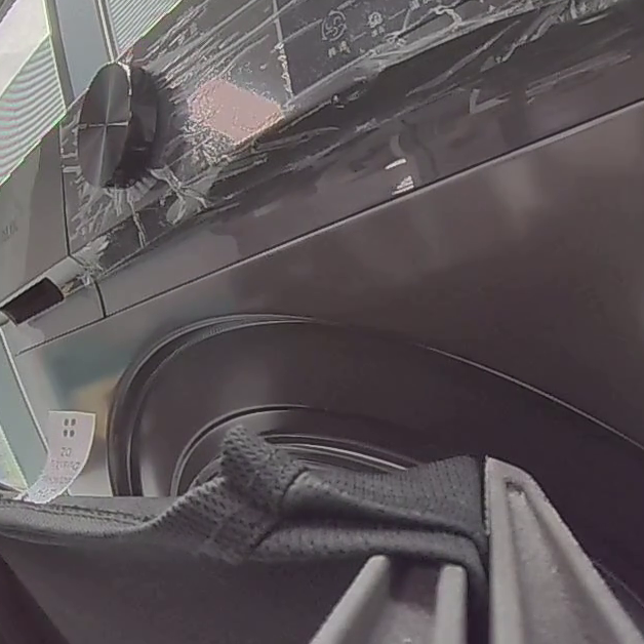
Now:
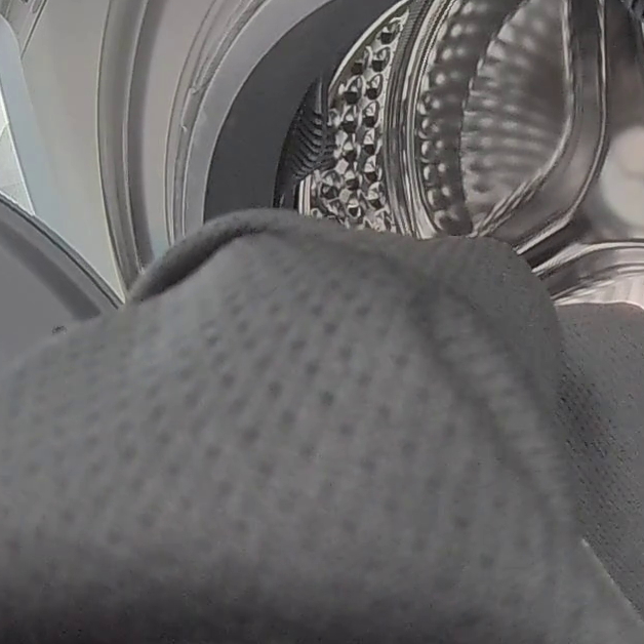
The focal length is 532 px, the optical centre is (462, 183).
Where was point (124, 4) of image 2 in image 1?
[124, 392]
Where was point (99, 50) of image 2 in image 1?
[102, 406]
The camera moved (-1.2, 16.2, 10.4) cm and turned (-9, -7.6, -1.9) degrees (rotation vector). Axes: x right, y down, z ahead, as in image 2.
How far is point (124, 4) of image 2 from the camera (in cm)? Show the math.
Match in image 1: (124, 392)
Lens distortion: too large to triangulate
Depth by eye ~ 22.3 cm
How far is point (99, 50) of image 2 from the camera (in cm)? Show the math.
Match in image 1: (102, 406)
Lens distortion: too large to triangulate
Depth by eye ~ 24.4 cm
